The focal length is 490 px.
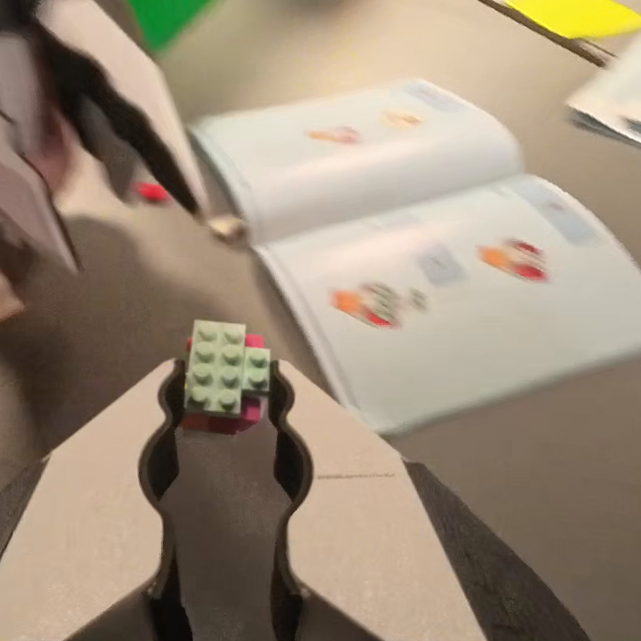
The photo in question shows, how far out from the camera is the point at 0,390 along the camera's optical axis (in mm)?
197

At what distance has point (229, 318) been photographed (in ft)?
0.80

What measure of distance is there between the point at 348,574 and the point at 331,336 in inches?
6.61

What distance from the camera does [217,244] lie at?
27.5cm

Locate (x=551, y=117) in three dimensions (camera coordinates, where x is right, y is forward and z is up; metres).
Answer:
(0.145, 0.388, 0.126)

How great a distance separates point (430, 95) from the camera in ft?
1.24

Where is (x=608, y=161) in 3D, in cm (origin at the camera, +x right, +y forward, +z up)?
(16.8, 36.0, 9.0)

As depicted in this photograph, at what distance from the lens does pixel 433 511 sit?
3.30 inches

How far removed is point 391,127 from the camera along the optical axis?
1.121 feet

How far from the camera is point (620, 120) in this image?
1.255 feet

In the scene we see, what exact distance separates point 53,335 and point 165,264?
2.77 inches

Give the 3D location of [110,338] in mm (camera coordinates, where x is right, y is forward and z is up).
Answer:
(-102, 225, -9)

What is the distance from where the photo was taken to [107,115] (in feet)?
0.60

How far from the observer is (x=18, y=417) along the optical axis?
0.19 meters
